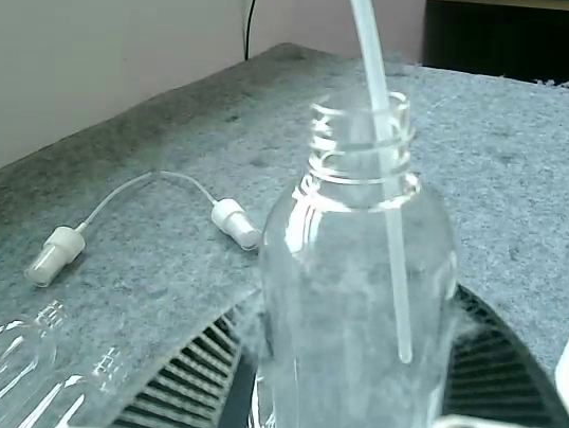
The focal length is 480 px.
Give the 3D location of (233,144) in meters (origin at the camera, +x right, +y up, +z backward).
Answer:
(-0.051, 0.069, -0.476)

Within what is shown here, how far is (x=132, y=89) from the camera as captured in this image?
565 mm

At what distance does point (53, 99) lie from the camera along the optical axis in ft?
1.615

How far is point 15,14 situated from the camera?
0.441 metres

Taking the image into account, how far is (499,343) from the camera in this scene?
9.9 cm

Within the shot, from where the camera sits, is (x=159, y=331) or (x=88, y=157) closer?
(x=159, y=331)

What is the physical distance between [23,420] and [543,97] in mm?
546

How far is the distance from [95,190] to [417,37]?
973mm

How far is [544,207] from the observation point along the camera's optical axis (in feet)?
1.162

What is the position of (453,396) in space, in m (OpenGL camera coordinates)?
(0.032, -0.035, -0.090)

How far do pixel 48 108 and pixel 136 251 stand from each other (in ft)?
0.785

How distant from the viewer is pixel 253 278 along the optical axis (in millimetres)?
311

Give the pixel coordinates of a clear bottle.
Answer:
(349, 291)

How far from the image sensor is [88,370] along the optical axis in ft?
0.854

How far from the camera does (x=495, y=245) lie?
32.3cm

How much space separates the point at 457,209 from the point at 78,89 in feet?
1.309

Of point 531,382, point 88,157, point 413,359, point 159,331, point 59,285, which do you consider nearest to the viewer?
point 531,382

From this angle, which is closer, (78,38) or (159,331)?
(159,331)
